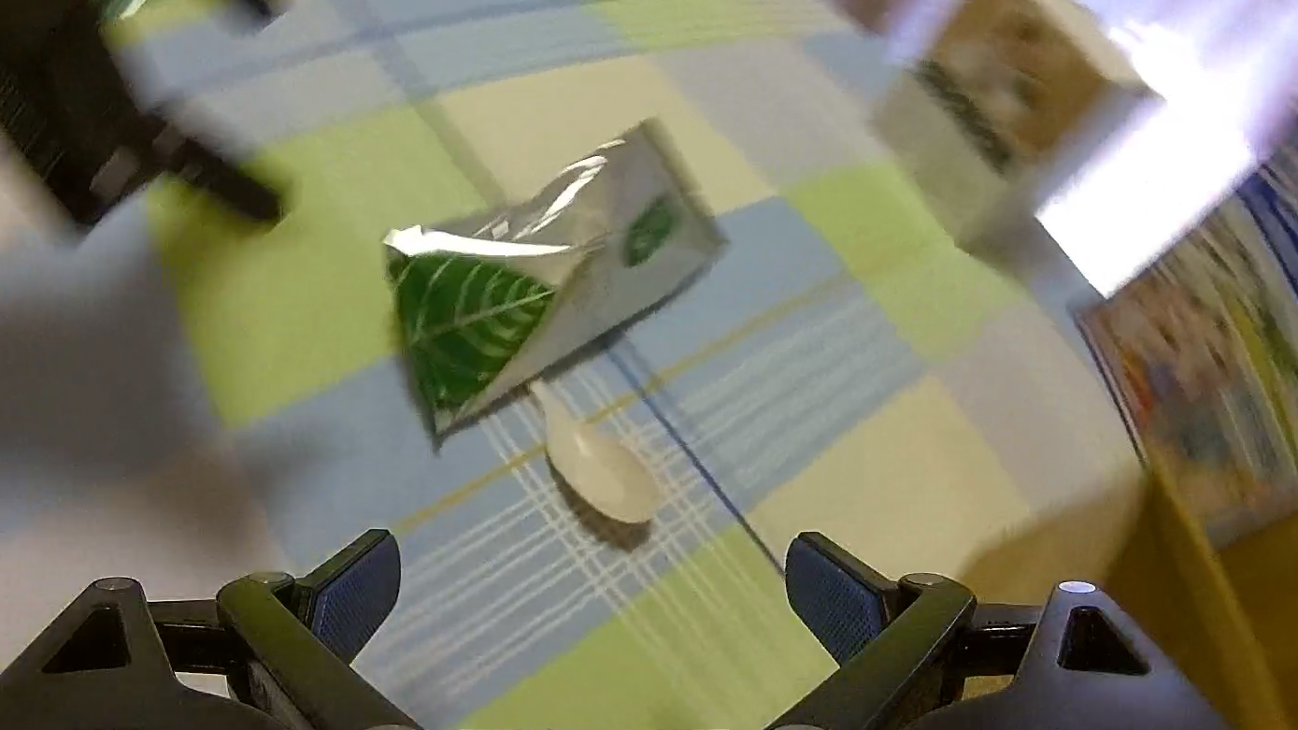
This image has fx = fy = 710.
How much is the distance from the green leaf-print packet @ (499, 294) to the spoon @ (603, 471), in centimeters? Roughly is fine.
8 cm.
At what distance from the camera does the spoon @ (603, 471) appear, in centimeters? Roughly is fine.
28 cm.
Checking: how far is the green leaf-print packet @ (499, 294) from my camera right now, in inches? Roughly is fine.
11 in.
